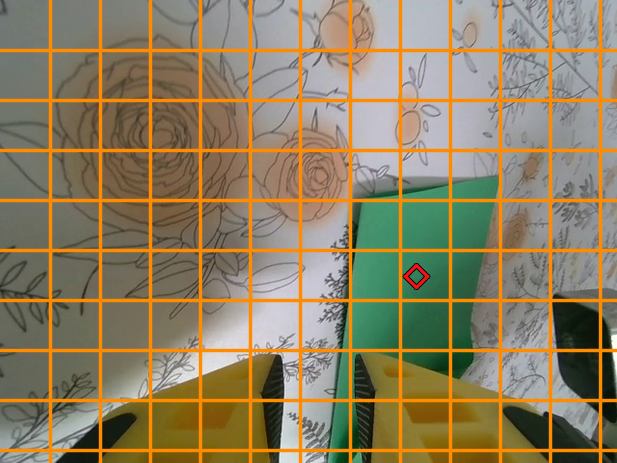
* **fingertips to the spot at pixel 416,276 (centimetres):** 7.5
